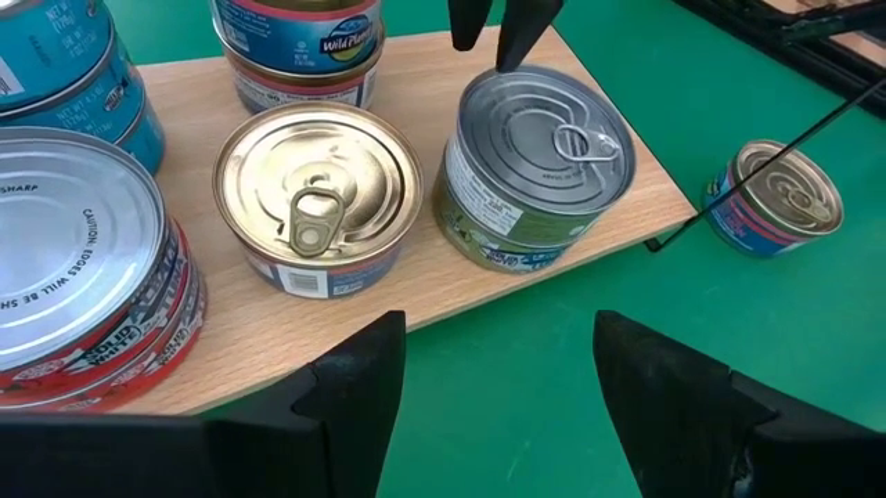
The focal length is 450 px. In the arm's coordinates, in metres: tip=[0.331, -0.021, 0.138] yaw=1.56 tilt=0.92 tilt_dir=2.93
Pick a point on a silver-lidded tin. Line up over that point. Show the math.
Silver-lidded tin: pixel (85, 223)
Where the gripper would land: (395, 433)
Gap right in the image ~ -0.118 m
Gap up in the image ~ 0.041 m
Image right, in the arm's axes = (cos(yaw), sin(yaw)) = (cos(1.56), sin(1.56)) = (0.011, 1.000)
Image up, in the arm's axes = (-sin(yaw), cos(yaw)) = (-1.000, 0.011)
Move = gap right * image right + gap up * image up = -0.118 * (0.011, 1.000) + 0.041 * (-1.000, 0.011) = (-0.042, -0.118) m
Target = tip + move = (0.331, -0.021) + (-0.042, -0.118) = (0.289, -0.139) m
Length of the move = sqrt((-0.042)**2 + (-0.118)**2) = 0.125 m
Lined up before moving (within 0.02 m)? 0.125 >= 0.02, so no
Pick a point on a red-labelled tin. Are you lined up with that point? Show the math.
Red-labelled tin: pixel (80, 364)
Where the gripper would land: (395, 433)
Gap right in the image ~ -0.108 m
Gap up in the image ~ -0.001 m
Image right, in the arm's axes = (cos(yaw), sin(yaw)) = (cos(1.56), sin(1.56)) = (0.011, 1.000)
Image up, in the arm's axes = (-sin(yaw), cos(yaw)) = (-1.000, 0.011)
Move = gap right * image right + gap up * image up = -0.108 * (0.011, 1.000) + (-0.001) * (-1.000, 0.011) = (0.000, -0.108) m
Target = tip + move = (0.331, -0.021) + (0.000, -0.108) = (0.331, -0.129) m
Length of the move = sqrt(0.000**2 + (-0.108)**2) = 0.108 m
Lined up (within 0.02 m)? 0.108 >= 0.02, so no
